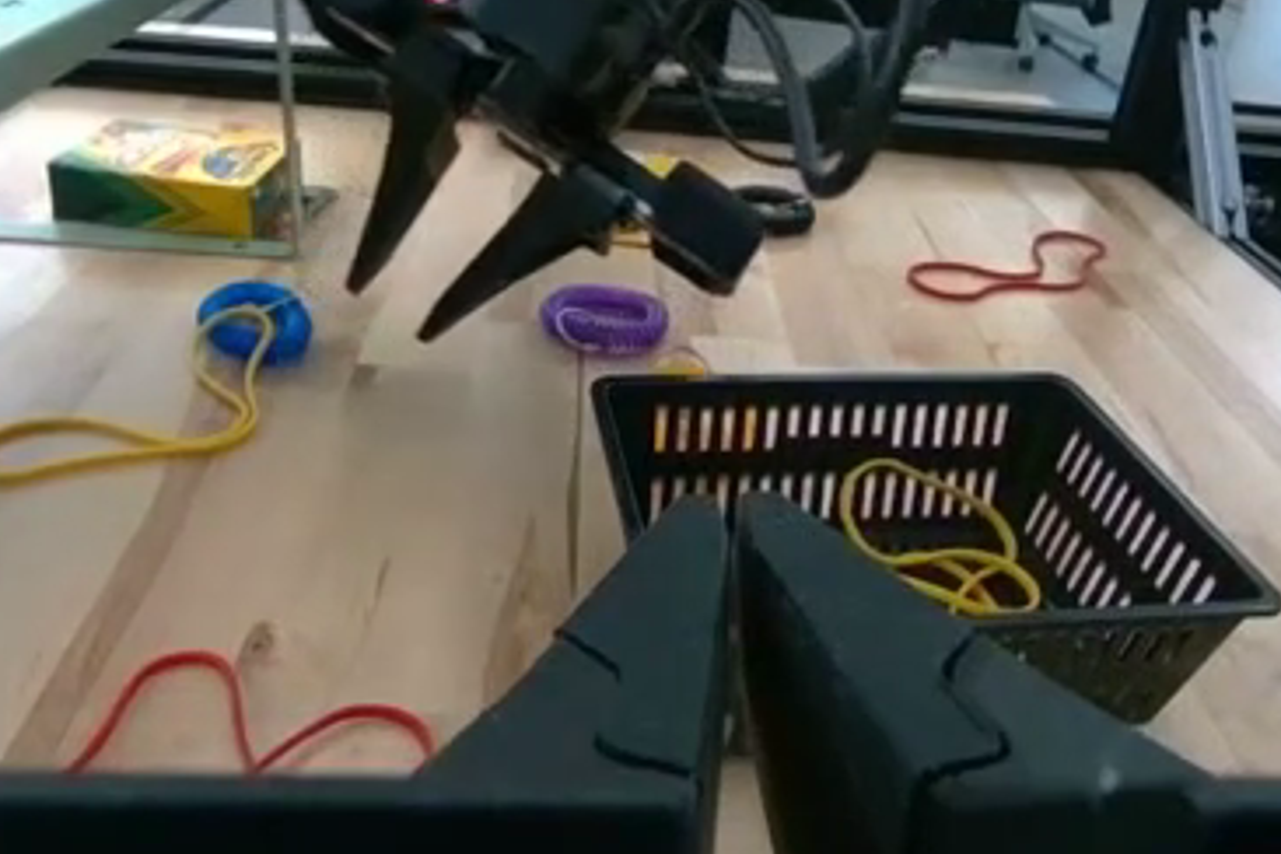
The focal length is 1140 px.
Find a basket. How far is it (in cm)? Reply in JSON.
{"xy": [918, 519], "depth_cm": 36.7}
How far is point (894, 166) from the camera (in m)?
0.730
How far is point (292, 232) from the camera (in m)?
0.543
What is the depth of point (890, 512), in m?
0.366
